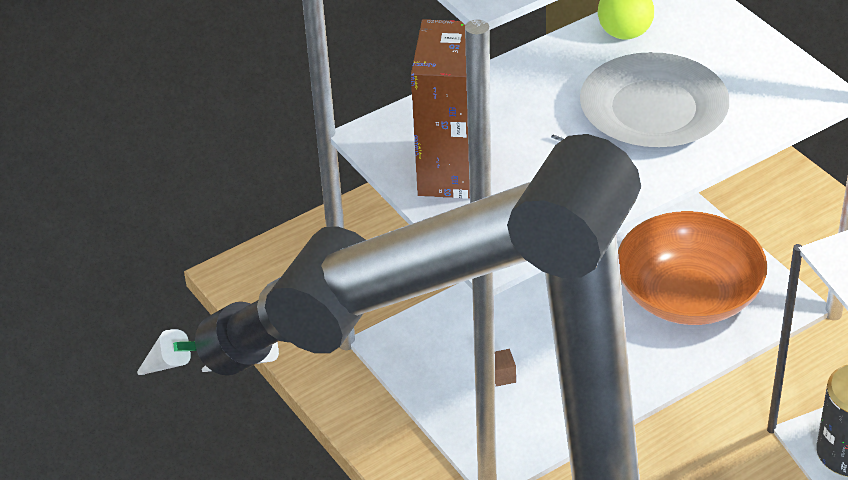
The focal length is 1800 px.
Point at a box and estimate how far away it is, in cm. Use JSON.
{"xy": [441, 110], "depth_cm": 174.1}
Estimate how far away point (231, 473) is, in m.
3.070
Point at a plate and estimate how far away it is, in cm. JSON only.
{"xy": [654, 99], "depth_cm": 191.3}
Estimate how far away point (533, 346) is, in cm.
210.2
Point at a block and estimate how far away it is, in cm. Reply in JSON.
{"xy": [504, 368], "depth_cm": 204.1}
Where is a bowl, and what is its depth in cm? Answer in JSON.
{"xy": [692, 267], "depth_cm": 217.9}
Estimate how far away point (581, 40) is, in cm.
199.8
